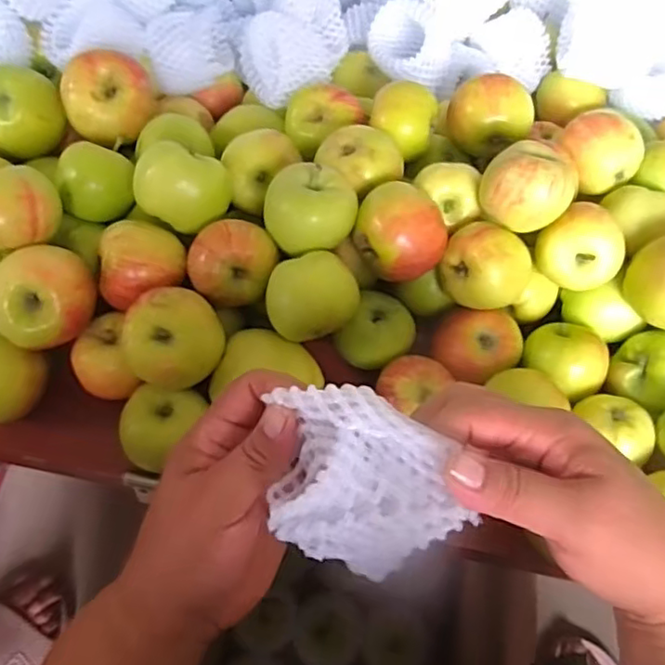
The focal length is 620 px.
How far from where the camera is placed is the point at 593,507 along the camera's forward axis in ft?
0.79

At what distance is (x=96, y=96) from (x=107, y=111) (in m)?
0.01

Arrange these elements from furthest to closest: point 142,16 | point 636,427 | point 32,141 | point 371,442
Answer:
point 142,16
point 32,141
point 636,427
point 371,442

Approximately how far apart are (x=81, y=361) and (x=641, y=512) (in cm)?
35.4

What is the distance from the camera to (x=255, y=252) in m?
0.42

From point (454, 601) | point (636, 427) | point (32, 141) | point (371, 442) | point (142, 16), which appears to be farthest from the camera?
point (454, 601)

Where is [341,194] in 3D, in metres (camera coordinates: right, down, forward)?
(0.006, -0.093, 0.421)

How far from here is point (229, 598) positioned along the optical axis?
11.26 inches

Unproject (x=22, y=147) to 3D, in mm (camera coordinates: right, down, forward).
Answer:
(-239, -143, 482)

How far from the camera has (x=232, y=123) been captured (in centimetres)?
52.6

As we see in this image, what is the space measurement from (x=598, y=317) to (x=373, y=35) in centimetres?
32.2

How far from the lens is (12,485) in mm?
840

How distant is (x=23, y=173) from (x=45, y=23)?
6.91 inches

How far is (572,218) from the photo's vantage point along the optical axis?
16.92 inches

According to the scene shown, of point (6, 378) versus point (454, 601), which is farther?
point (454, 601)

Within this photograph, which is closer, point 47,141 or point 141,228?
point 141,228

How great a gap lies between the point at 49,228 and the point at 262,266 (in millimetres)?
145

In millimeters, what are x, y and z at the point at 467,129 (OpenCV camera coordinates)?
(110, -166, 509)

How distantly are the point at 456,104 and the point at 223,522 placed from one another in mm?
388

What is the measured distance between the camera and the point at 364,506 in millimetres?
236

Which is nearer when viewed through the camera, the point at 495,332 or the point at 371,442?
the point at 371,442

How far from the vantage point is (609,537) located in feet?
0.77

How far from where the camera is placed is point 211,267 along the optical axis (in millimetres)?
418
